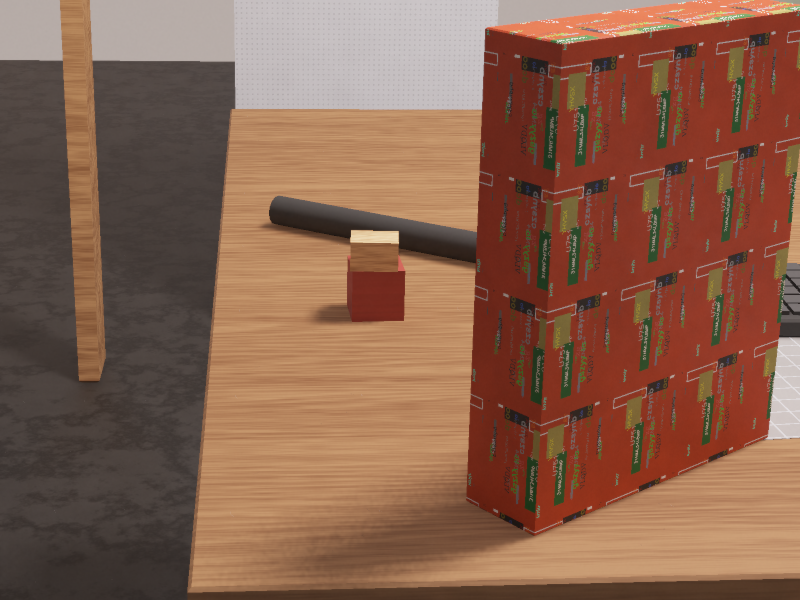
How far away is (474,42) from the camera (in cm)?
276.6

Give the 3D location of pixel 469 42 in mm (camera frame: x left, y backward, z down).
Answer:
(-124, -2765, -461)

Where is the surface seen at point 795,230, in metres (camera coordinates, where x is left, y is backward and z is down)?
(-0.345, -1.347, -0.061)

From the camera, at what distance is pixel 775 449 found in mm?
914

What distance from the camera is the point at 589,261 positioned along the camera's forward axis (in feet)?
2.537

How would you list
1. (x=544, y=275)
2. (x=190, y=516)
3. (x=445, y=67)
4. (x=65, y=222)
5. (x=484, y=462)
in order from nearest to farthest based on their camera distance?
(x=544, y=275) → (x=484, y=462) → (x=190, y=516) → (x=445, y=67) → (x=65, y=222)

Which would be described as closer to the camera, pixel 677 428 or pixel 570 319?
pixel 570 319

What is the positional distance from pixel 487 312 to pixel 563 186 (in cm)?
8.6

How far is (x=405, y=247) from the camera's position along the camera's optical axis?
125.7cm

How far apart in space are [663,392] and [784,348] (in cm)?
25.9

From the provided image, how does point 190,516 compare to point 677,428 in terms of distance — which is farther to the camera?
point 190,516

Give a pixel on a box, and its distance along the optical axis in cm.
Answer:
(628, 249), 79.1 cm

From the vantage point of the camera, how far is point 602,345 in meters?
0.798

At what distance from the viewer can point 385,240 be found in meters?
1.092

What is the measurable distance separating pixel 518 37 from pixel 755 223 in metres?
0.203

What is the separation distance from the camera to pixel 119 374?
2704mm

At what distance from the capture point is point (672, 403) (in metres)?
0.853

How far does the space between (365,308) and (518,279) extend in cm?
34.0
